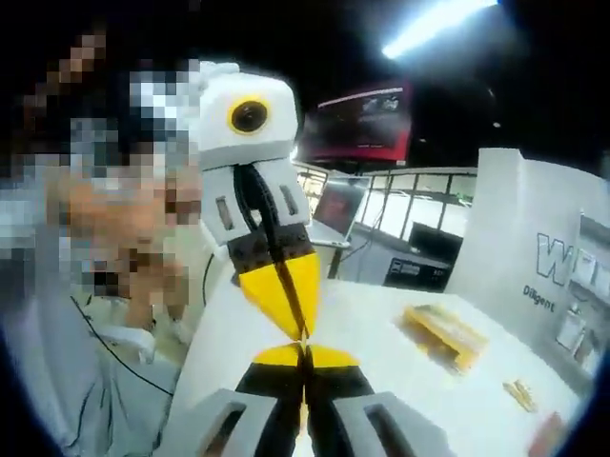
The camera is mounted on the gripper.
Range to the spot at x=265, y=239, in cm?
That's 14.1 cm.

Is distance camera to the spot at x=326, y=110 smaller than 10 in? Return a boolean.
False

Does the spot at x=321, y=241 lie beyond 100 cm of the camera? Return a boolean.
False

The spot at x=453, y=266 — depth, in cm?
Roughly 227.8 cm.

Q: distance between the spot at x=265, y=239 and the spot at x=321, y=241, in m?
It's about 0.550 m.

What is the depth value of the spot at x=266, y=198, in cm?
That's 15.5 cm.

